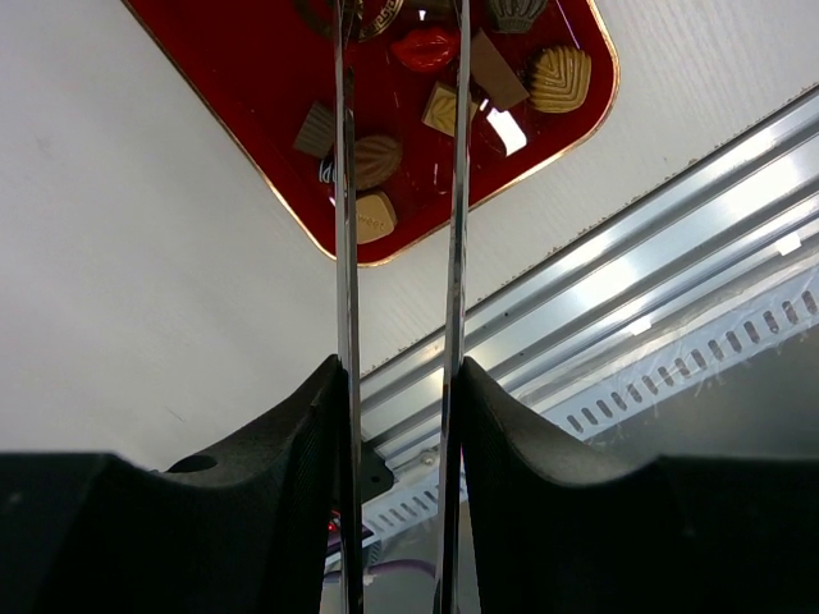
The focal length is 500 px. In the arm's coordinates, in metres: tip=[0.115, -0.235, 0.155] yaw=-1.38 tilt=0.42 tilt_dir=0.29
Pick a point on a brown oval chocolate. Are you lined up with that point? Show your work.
Brown oval chocolate: pixel (379, 152)
Spot straight below the gripper: (411, 239)
Gap right in the image ≈ -0.016 m
Gap up in the image ≈ 0.044 m
Image right, in the arm's axes = (cos(yaw), sin(yaw)) = (cos(-1.38), sin(-1.38)) = (0.190, -0.982)
Image up, in the arm's axes = (-sin(yaw), cos(yaw)) = (0.982, 0.190)
Move = gap right × image right + gap up × image up = -0.016 × (0.190, -0.982) + 0.044 × (0.982, 0.190) = (0.040, 0.024) m
Goal = tip + move = (0.115, -0.235) + (0.040, 0.024) = (0.155, -0.211) m
Length of the move = √(0.040² + 0.024²) = 0.047 m
Lined up (within 0.02 m)? 0.047 ≥ 0.02, so no
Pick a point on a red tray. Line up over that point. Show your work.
Red tray: pixel (248, 54)
Spot straight below the gripper: (411, 239)
Gap right in the image ≈ -0.079 m
Gap up in the image ≈ 0.087 m
Image right, in the arm's axes = (cos(yaw), sin(yaw)) = (cos(-1.38), sin(-1.38)) = (0.190, -0.982)
Image up, in the arm's axes = (-sin(yaw), cos(yaw)) = (0.982, 0.190)
Move = gap right × image right + gap up × image up = -0.079 × (0.190, -0.982) + 0.087 × (0.982, 0.190) = (0.070, 0.094) m
Goal = tip + move = (0.115, -0.235) + (0.070, 0.094) = (0.185, -0.141) m
Length of the move = √(0.070² + 0.094²) = 0.117 m
Lined up already (within 0.02 m)? 0.117 ≥ 0.02, so no
